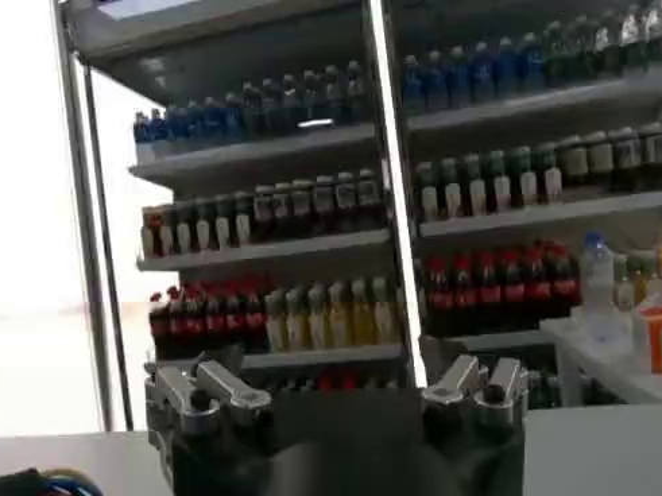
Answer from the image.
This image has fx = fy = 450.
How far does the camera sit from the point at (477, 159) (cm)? 139.6 centimetres.
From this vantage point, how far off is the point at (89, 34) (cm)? 144.5 centimetres.
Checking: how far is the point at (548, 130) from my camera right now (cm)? 154.4 centimetres.
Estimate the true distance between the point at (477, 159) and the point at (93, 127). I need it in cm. 127.3 centimetres.
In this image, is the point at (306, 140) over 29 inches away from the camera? Yes.
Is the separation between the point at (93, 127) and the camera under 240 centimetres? Yes.
